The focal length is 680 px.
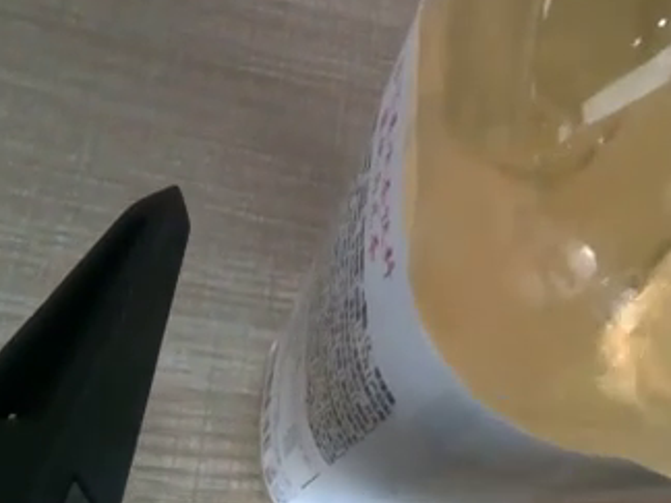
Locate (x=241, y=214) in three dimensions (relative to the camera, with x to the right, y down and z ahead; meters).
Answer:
(-0.026, -0.011, 0.196)

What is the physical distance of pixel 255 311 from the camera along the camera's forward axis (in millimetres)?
186

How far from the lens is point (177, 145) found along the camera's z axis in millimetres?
200

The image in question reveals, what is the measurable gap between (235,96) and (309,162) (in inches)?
1.23

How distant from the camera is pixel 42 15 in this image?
20.7 cm

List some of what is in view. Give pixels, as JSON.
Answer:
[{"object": "bottle", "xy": [626, 224]}]

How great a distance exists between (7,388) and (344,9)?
0.621ft

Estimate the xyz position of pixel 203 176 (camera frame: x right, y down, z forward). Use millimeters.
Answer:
(-37, -22, 198)

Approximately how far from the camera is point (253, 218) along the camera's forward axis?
197 mm

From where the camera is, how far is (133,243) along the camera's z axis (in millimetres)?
105

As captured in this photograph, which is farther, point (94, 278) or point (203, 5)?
point (203, 5)

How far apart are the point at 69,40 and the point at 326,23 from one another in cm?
8.1

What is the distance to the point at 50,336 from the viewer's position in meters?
0.09

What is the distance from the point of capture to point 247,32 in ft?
0.73

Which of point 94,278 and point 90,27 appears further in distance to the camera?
point 90,27

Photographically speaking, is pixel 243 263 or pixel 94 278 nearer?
pixel 94 278

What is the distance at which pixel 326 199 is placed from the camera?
0.20m

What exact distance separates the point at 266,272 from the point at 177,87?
0.07 m
